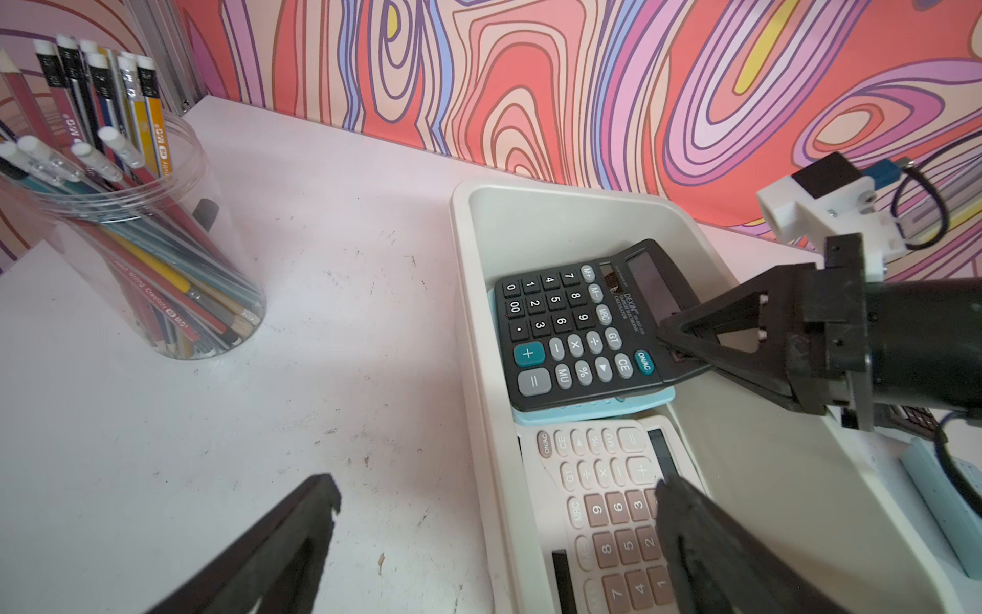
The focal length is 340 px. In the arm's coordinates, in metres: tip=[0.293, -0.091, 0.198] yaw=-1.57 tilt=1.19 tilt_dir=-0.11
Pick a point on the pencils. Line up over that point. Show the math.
Pencils: at (138, 95)
Spot straight below the gripper: (422, 565)
Offset right in the image ~ -0.196 m
Offset up in the image ~ 0.179 m
Image right, in the arm's axes = (cos(yaw), sin(yaw)) = (cos(-1.57), sin(-1.57)) = (0.001, -1.000)
Image up, in the arm's axes = (-sin(yaw), cos(yaw)) = (1.000, 0.001)
Move = offset right * image right + offset up * image up = -0.196 * (0.001, -1.000) + 0.179 * (1.000, 0.001) = (0.179, 0.196) m
Goal = tip + move = (0.293, -0.091) + (0.179, 0.196) = (0.472, 0.105) m
Distance to move = sqrt(0.179**2 + 0.196**2) = 0.265 m
Lined up before moving (within 0.02 m)? 0.265 >= 0.02, so no
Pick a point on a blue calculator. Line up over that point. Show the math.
Blue calculator: at (595, 412)
Spot straight below the gripper: (422, 565)
Offset right in the image ~ 0.107 m
Offset up in the image ~ 0.082 m
Image right, in the arm's axes = (cos(yaw), sin(yaw)) = (cos(-1.57), sin(-1.57)) = (0.001, -1.000)
Image up, in the arm's axes = (-sin(yaw), cos(yaw)) = (1.000, 0.001)
Move = offset right * image right + offset up * image up = 0.107 * (0.001, -1.000) + 0.082 * (1.000, 0.001) = (0.082, -0.107) m
Goal = tip + move = (0.293, -0.091) + (0.082, -0.107) = (0.375, -0.198) m
Distance to move = sqrt(0.082**2 + (-0.107)**2) = 0.135 m
Lined up before moving (within 0.02 m)? 0.135 >= 0.02, so no
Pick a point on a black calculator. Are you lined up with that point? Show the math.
Black calculator: at (580, 324)
Spot straight below the gripper: (422, 565)
Offset right in the image ~ 0.094 m
Offset up in the image ~ 0.137 m
Image right, in the arm's axes = (cos(yaw), sin(yaw)) = (cos(-1.57), sin(-1.57)) = (0.001, -1.000)
Image up, in the arm's axes = (-sin(yaw), cos(yaw)) = (1.000, 0.001)
Move = offset right * image right + offset up * image up = 0.094 * (0.001, -1.000) + 0.137 * (1.000, 0.001) = (0.137, -0.094) m
Goal = tip + move = (0.293, -0.091) + (0.137, -0.094) = (0.430, -0.185) m
Distance to move = sqrt(0.137**2 + (-0.094)**2) = 0.166 m
Lined up (within 0.02 m)? 0.166 >= 0.02, so no
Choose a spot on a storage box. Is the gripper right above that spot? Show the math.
Storage box: at (530, 212)
Spot straight below the gripper: (422, 565)
Offset right in the image ~ 0.044 m
Offset up in the image ~ 0.205 m
Image right, in the arm's axes = (cos(yaw), sin(yaw)) = (cos(-1.57), sin(-1.57)) = (0.001, -1.000)
Image up, in the arm's axes = (-sin(yaw), cos(yaw)) = (1.000, 0.001)
Move = offset right * image right + offset up * image up = 0.044 * (0.001, -1.000) + 0.205 * (1.000, 0.001) = (0.205, -0.044) m
Goal = tip + move = (0.293, -0.091) + (0.205, -0.044) = (0.498, -0.135) m
Distance to move = sqrt(0.205**2 + (-0.044)**2) = 0.210 m
Lined up (within 0.02 m)? 0.210 >= 0.02, so no
